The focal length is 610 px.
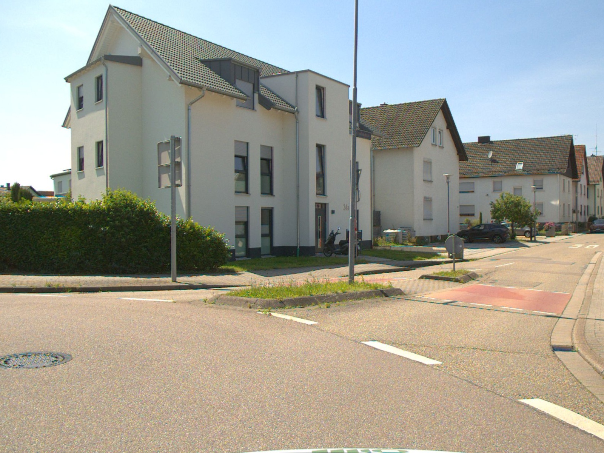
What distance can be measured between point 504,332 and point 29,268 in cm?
1502

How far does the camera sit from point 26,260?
1906 centimetres

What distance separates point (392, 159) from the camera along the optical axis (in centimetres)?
4516

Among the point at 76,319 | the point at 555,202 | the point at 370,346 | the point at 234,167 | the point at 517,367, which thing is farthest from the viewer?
the point at 555,202

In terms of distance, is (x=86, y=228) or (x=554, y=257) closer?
(x=86, y=228)

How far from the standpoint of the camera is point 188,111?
2465 centimetres

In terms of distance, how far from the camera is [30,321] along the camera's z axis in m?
9.24

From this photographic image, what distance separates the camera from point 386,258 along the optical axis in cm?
2949

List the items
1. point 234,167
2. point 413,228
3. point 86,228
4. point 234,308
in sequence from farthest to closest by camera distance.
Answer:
point 413,228, point 234,167, point 86,228, point 234,308

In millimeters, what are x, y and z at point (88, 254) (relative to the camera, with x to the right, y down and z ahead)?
(-6618, 833, 19170)

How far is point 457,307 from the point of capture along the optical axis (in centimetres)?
1244

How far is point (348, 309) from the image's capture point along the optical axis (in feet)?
37.3

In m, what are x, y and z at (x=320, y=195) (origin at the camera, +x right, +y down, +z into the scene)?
(0.92, -1.46, 30.26)

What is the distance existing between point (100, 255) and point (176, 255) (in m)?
3.34

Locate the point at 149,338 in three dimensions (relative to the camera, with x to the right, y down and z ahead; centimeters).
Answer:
(-200, 139, 808)

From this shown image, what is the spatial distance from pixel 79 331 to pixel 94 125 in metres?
21.6

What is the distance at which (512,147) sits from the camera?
76259 millimetres

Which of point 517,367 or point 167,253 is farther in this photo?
point 167,253

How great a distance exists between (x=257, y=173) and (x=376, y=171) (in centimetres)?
1908

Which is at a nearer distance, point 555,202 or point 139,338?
point 139,338

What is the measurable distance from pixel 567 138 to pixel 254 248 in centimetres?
5793

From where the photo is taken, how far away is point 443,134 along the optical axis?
4967 cm

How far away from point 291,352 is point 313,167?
22.7m
